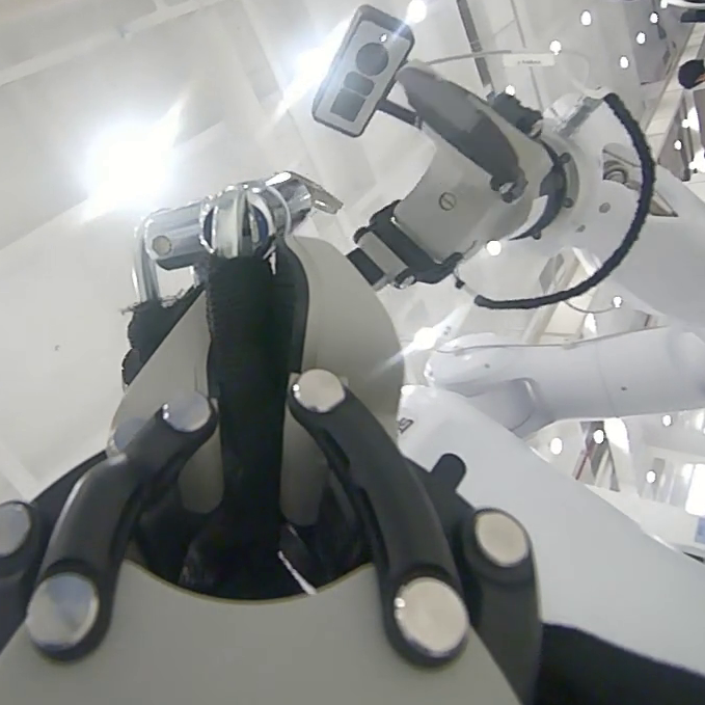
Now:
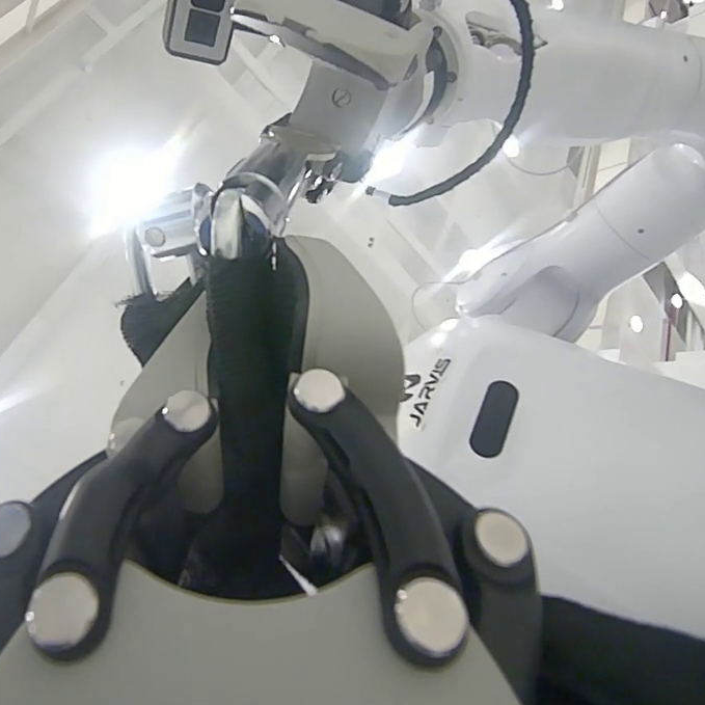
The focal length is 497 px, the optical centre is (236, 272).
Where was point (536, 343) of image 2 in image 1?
[495, 432]
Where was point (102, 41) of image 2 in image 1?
[150, 14]
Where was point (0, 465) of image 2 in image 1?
out of view
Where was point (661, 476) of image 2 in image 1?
[574, 581]
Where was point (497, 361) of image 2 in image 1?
[455, 436]
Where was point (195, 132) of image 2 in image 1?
[208, 131]
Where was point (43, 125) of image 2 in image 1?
[66, 75]
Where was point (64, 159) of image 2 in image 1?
[76, 115]
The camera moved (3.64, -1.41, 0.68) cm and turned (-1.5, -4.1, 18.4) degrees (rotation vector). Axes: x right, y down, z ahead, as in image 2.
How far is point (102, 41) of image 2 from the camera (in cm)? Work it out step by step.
In image 1: (150, 14)
Lens distortion: small
Corrected for the turn = (150, 14) rotated by (1.5, 4.1, -18.4) degrees = (106, 36)
Parallax in y = 36 - 41 = -5 px, too small to triangulate
Depth by eye ≈ 366.6 cm
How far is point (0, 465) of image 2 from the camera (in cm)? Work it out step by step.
In image 1: out of view, so can't triangulate
Depth by eye ≈ 298.8 cm
